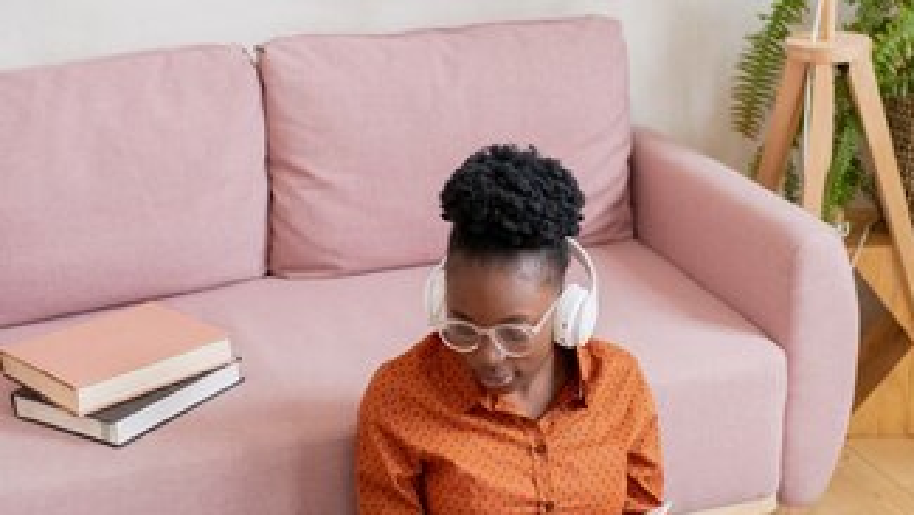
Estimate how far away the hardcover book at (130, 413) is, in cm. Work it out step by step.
Edges: (11, 410), (242, 381)
True size ≈ 31.5 cm
Size in the image = √((242 − 11)² + (410 − 381)²) = 233 px
Focal length ≈ 1650 px
Distance = focal length × true size ÷ size in the image = 1650 × 31.5 ÷ 233 = 223.1 cm
